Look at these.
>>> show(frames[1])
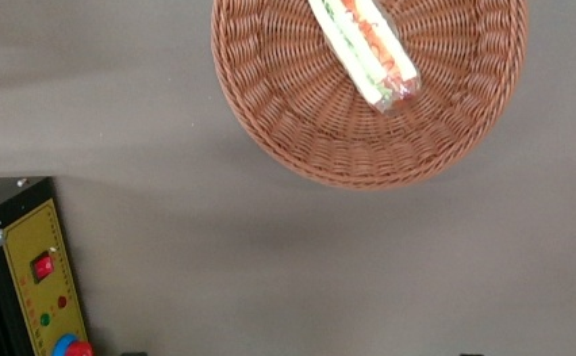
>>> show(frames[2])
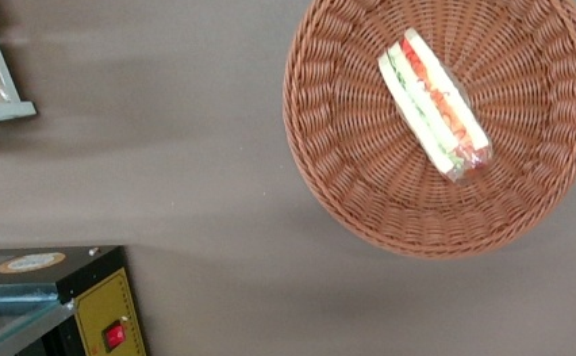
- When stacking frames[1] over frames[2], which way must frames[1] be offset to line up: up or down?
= down
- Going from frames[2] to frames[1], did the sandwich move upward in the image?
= yes
